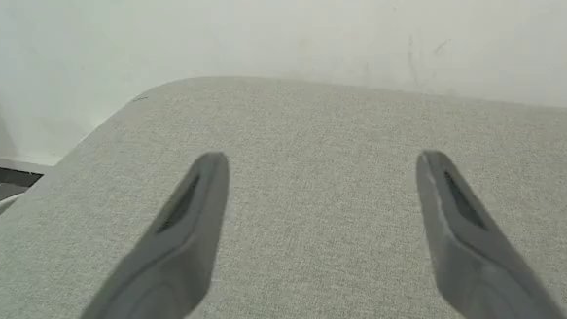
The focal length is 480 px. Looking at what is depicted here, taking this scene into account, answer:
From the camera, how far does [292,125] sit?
1.345ft

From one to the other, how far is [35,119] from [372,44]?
24.43 inches

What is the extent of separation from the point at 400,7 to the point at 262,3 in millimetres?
178

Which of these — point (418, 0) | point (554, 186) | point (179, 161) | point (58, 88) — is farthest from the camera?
point (58, 88)

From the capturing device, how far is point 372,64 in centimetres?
60.6

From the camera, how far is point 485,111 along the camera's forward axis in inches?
15.48

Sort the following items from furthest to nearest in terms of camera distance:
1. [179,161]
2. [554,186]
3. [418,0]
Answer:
[418,0]
[179,161]
[554,186]

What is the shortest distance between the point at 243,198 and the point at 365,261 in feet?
0.33

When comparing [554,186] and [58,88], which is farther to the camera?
[58,88]

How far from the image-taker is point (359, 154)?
1.192 feet

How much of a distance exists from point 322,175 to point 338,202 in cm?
3.1

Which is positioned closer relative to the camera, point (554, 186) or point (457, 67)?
point (554, 186)

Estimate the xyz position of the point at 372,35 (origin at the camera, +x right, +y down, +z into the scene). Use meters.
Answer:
(0.110, -0.156, 0.581)

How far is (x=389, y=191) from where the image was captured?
0.33 meters

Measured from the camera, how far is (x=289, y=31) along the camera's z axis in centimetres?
61.6

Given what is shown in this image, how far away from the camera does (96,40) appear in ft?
2.38

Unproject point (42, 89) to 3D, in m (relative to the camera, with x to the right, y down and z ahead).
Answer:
(-0.399, -0.117, 0.828)

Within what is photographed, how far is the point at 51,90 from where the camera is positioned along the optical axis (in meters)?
0.82

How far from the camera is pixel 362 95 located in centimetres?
44.0

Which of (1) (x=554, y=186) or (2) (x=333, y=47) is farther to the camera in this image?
(2) (x=333, y=47)

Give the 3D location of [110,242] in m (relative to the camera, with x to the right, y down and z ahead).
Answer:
(-0.111, 0.053, 0.332)

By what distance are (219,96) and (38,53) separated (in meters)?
0.46

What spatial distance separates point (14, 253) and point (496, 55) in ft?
1.68
